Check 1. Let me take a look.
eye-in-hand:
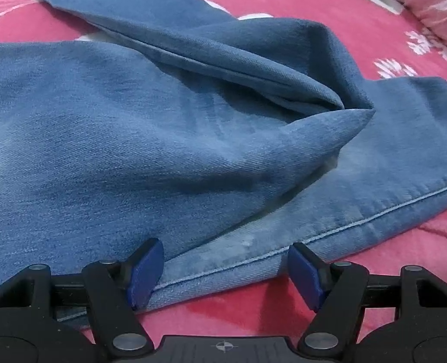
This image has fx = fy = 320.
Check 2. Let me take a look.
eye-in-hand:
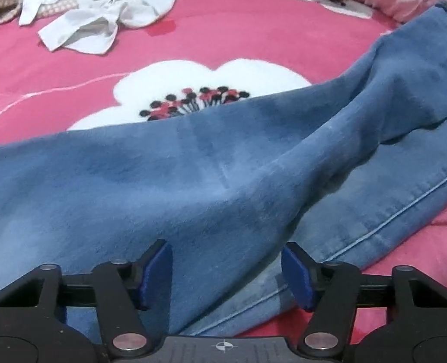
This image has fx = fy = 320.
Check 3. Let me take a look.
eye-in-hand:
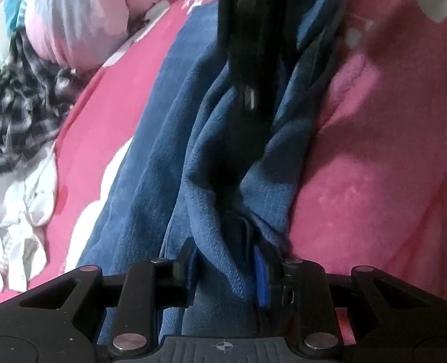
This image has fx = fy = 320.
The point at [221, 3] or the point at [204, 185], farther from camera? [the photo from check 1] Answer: the point at [221, 3]
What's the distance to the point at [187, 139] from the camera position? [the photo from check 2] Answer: approximately 234 mm
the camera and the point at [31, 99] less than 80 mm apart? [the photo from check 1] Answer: nope
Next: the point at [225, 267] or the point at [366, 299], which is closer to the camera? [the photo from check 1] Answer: the point at [366, 299]
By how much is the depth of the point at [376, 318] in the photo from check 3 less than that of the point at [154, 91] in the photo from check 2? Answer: 237 mm
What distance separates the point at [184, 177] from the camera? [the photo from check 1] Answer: approximately 163 mm
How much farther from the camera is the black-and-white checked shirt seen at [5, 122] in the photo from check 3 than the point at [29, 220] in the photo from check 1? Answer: 395 mm
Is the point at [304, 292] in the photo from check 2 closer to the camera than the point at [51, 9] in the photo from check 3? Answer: yep
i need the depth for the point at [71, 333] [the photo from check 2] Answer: approximately 60 mm
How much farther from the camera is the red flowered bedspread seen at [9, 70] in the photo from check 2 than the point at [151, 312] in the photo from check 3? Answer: 254 mm
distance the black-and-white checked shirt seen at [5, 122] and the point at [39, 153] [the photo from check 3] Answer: approximately 103 mm
